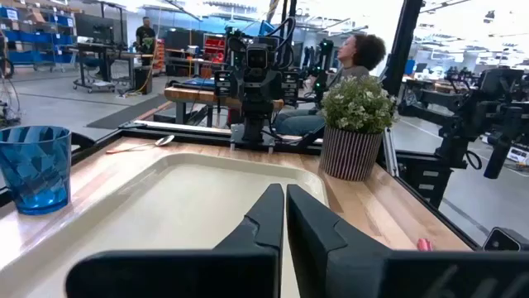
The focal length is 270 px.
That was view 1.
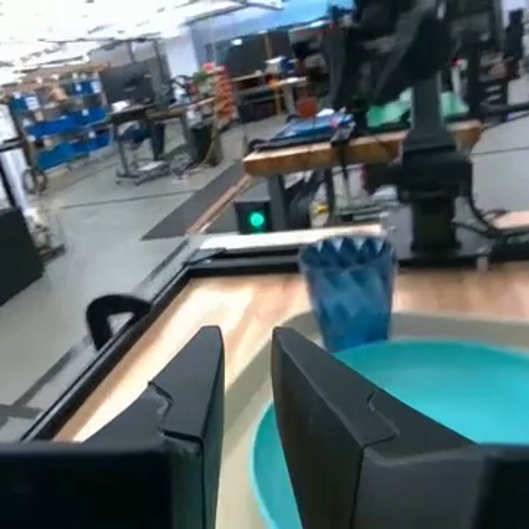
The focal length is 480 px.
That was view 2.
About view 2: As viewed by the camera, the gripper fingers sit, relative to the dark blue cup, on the left.
